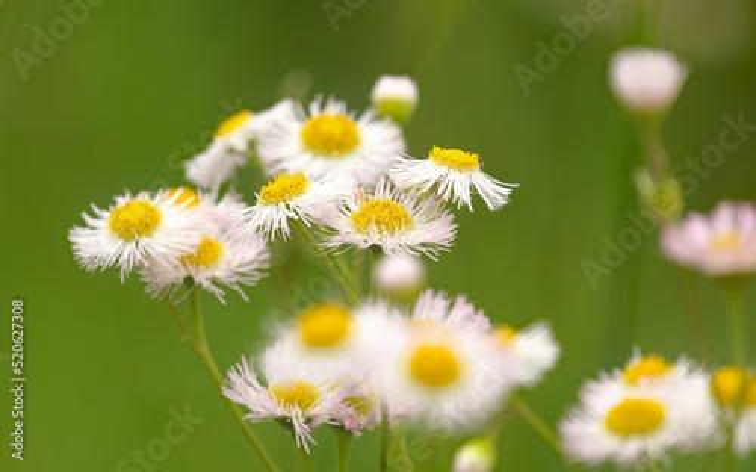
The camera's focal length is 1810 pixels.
Q: how long the white daisy flower near (x=328, y=142) is, in millimeters? Just the number.
A: 24
